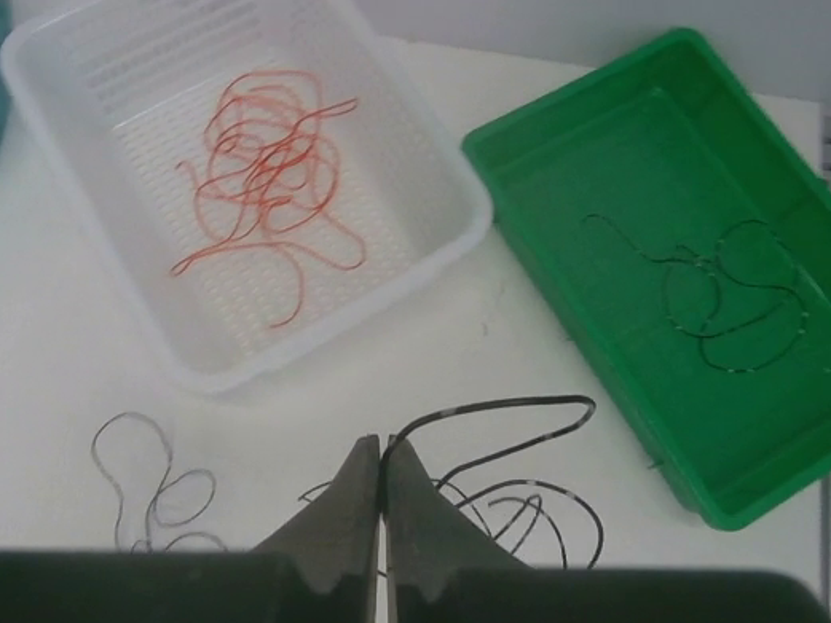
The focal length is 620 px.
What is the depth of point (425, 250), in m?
0.55
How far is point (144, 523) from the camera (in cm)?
50.2
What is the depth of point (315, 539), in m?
0.09
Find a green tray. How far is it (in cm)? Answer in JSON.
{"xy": [718, 287], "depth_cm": 55.9}
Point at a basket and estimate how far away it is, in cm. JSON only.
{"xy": [118, 80], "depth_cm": 56.0}
